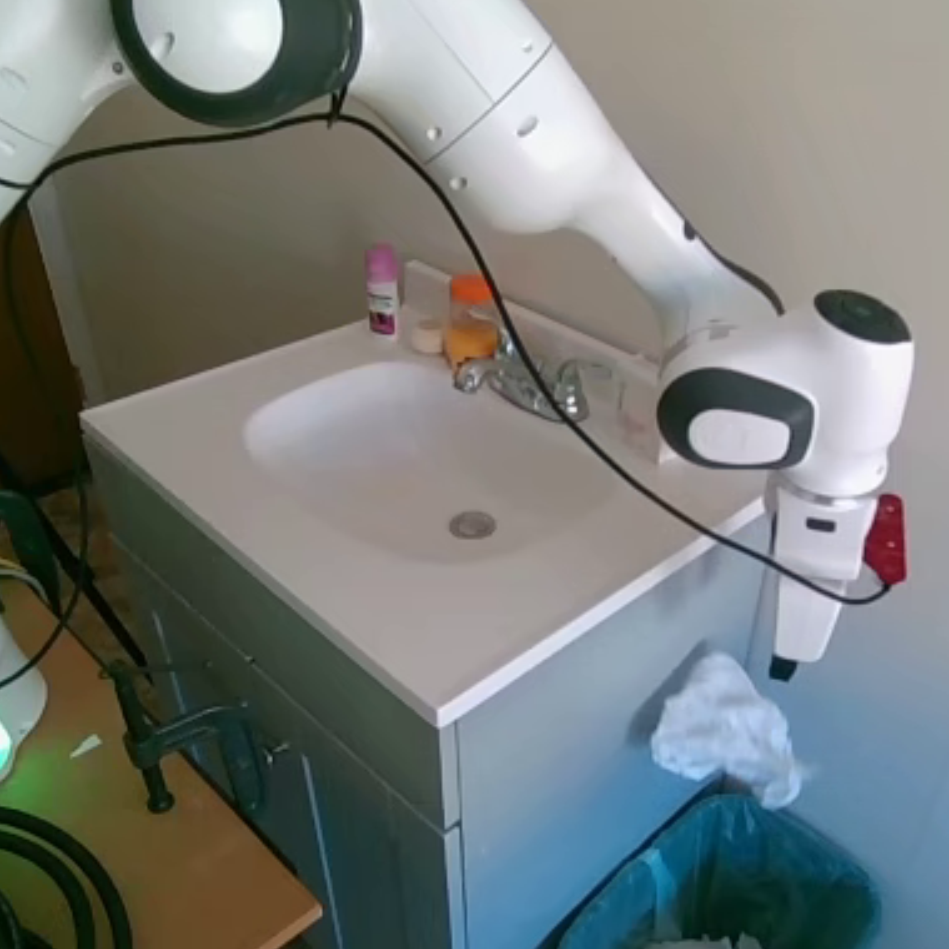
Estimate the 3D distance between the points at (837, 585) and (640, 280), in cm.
26.8
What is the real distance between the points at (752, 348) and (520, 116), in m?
0.219
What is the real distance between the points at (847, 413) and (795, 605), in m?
0.146
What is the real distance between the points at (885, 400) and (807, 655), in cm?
20.0
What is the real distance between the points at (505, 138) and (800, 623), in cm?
39.4
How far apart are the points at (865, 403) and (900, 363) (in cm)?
3.4
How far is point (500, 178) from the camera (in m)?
0.557
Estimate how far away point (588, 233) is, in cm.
69.2
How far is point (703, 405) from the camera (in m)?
0.654
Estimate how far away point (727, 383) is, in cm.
65.0
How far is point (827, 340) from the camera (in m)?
0.639
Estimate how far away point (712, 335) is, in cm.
68.1
